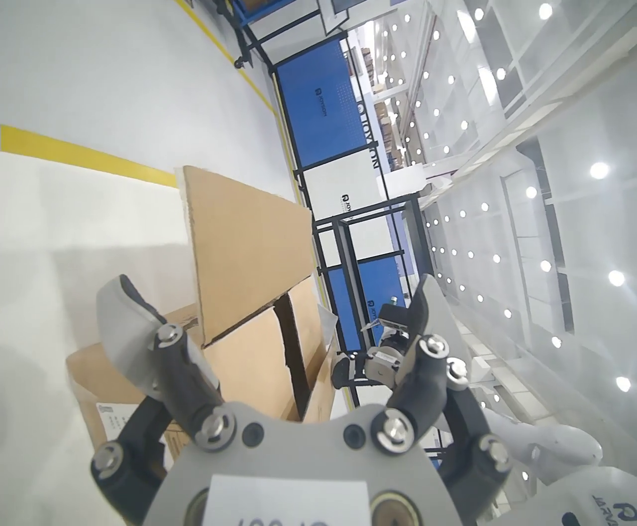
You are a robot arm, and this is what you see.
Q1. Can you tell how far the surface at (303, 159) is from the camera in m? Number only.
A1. 3.12

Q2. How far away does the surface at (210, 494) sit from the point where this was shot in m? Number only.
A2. 0.05

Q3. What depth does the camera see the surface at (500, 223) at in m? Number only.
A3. 5.22

